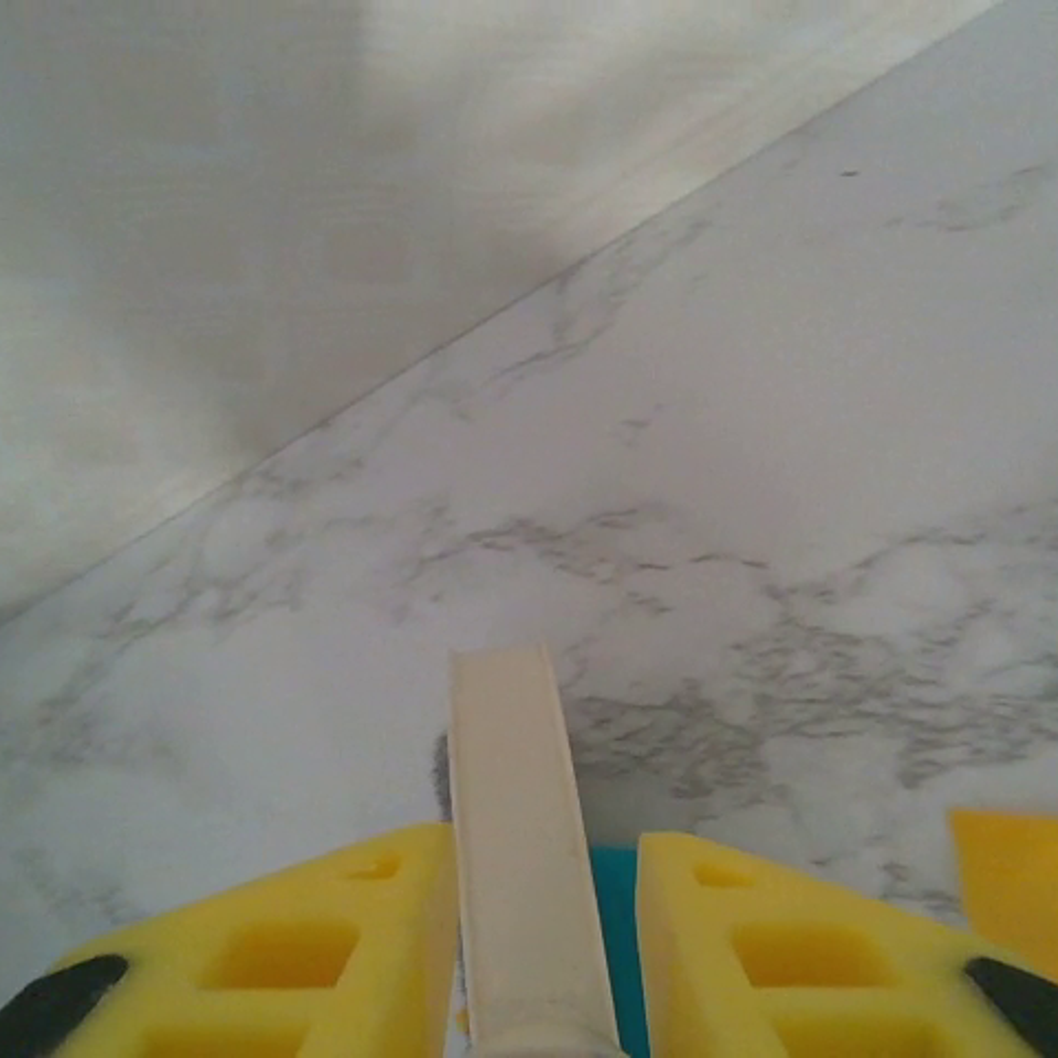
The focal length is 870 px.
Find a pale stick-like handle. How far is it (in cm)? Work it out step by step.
Location: (541, 836)
Endpoints: (458, 866), (585, 848)
Apparent size = √((585 − 458)² + (866 − 848)²) = 128 px
Actual size ≈ 1.3 cm
Distance from the camera = focal length × actual size / apparent size = 870 × 1.3 / 128 = 8.8 cm
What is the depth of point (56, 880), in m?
0.331
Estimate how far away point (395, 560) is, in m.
0.282
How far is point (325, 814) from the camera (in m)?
0.268
